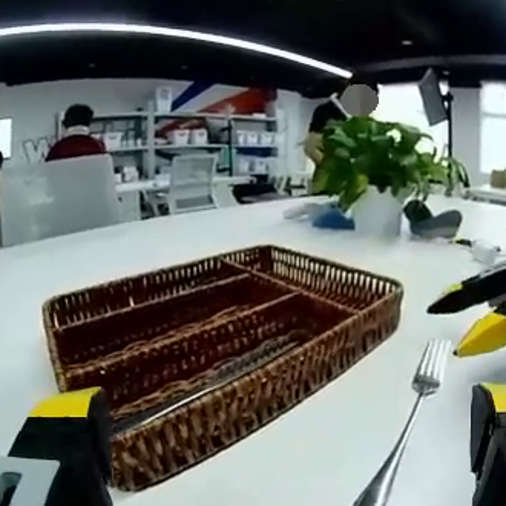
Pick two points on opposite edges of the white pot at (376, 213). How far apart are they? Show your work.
Real size ≈ 12.6 cm
Opposite edges: (351, 210), (400, 214)
Apparent size = sqrt((400 - 351)^2 + (214 - 210)^2) = 49 px
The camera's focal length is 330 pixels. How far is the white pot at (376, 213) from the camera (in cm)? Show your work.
Depth = focal length * real size / apparent size = 330 * 12.6 / 49 = 84.9 cm
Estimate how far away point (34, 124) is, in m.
2.953
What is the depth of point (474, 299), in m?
0.287
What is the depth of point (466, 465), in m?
0.162
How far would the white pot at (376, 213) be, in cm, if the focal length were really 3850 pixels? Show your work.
Depth = focal length * real size / apparent size = 3850 * 12.6 / 49 = 990.0 cm
